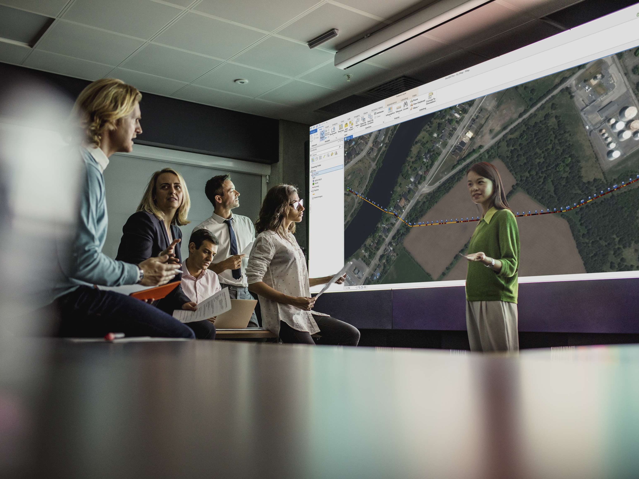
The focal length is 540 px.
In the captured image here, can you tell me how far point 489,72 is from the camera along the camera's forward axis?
3.23 m

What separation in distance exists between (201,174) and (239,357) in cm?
487

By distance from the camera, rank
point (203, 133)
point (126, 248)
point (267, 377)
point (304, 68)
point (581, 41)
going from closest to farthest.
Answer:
point (267, 377)
point (126, 248)
point (581, 41)
point (304, 68)
point (203, 133)

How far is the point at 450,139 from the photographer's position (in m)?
3.46

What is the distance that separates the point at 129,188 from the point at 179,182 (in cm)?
280

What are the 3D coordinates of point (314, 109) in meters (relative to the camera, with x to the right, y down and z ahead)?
(-0.04, -1.19, 4.98)

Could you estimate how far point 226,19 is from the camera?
3.43 m

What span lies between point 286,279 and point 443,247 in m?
1.37

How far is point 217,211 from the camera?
3038 mm

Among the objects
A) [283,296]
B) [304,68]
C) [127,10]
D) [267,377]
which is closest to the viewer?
[267,377]

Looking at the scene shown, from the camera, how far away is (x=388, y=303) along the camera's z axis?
376 centimetres

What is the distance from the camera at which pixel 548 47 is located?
2.93 metres

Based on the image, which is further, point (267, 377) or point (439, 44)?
point (439, 44)

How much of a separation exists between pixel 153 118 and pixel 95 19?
130 centimetres

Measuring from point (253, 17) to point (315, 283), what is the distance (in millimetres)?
1818

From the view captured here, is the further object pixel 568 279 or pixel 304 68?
pixel 304 68

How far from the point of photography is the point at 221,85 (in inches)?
177

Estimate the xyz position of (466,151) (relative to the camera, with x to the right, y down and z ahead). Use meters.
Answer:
(0.91, -0.54, 3.35)

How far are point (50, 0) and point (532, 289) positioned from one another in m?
3.19

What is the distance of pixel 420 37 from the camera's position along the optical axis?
3564mm

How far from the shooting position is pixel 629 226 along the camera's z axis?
2.58 meters

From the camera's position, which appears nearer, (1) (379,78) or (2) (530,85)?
(2) (530,85)

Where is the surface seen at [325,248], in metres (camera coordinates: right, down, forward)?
(0.04, 0.07, 4.36)
